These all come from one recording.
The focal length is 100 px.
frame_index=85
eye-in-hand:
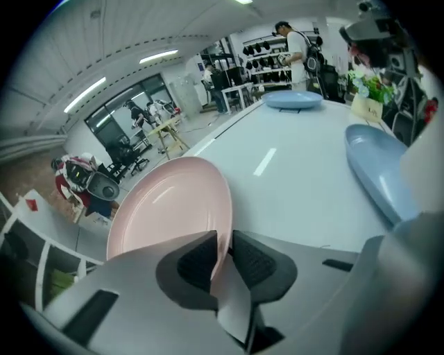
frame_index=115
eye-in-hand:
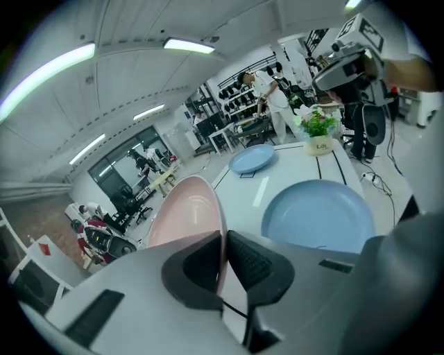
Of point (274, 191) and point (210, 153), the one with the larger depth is point (210, 153).
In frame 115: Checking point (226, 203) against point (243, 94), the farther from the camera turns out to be point (243, 94).
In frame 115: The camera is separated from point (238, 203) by 369 millimeters.
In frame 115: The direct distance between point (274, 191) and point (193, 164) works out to 4182 millimeters.
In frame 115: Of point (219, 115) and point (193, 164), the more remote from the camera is point (193, 164).
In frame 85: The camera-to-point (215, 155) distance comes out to 240 millimeters.
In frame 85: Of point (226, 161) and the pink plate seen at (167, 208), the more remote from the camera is point (226, 161).
